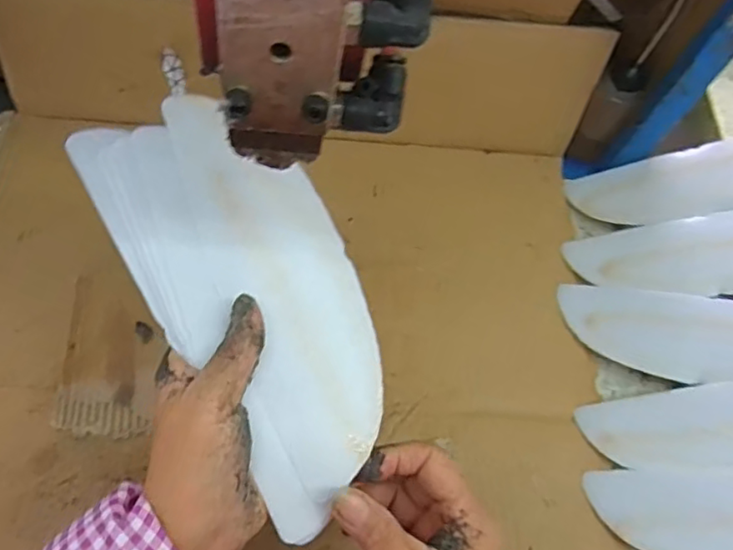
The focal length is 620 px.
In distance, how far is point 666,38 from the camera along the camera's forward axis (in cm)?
51.8

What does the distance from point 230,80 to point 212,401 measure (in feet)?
0.519

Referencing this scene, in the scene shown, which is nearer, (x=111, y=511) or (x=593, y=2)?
(x=111, y=511)

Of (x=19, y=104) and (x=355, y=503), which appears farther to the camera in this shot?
(x=19, y=104)

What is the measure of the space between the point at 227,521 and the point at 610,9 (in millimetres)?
533

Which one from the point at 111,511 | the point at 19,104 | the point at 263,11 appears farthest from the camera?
the point at 19,104

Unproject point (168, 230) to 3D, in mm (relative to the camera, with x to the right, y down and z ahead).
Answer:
(-103, -23, 314)

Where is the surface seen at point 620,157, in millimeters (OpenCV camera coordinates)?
(235, -110, 594)

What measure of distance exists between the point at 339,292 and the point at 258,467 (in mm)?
99

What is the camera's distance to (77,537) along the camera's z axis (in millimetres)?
273

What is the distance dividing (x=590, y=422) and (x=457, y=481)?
0.736ft

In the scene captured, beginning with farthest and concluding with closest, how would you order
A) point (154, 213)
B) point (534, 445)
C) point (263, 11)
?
point (534, 445) → point (154, 213) → point (263, 11)

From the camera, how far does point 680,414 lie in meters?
0.490

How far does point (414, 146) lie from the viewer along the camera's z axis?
61.1 centimetres

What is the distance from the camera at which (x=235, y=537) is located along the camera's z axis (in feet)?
0.956

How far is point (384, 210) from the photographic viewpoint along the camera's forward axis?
0.572 m

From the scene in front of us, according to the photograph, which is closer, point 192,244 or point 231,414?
point 231,414

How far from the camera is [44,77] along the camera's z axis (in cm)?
54.6

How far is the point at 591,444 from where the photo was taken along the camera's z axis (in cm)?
49.6

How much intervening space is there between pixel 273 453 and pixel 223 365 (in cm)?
5.5

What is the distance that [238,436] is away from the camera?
0.287 meters

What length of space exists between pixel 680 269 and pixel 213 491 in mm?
429

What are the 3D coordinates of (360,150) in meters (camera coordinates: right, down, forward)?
(-0.007, -0.118, 0.586)
